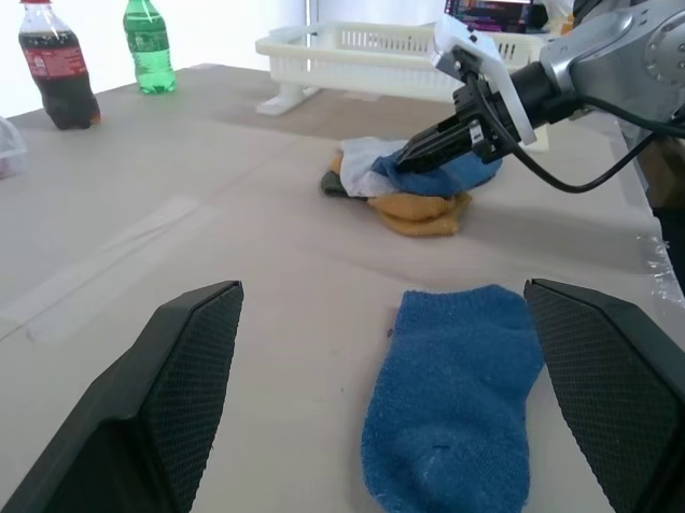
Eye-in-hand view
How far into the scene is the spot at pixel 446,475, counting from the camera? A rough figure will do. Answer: Roughly 167 millimeters.
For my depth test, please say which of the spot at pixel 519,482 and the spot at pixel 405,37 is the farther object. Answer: Probably the spot at pixel 405,37.
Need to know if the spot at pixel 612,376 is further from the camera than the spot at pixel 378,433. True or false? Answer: False
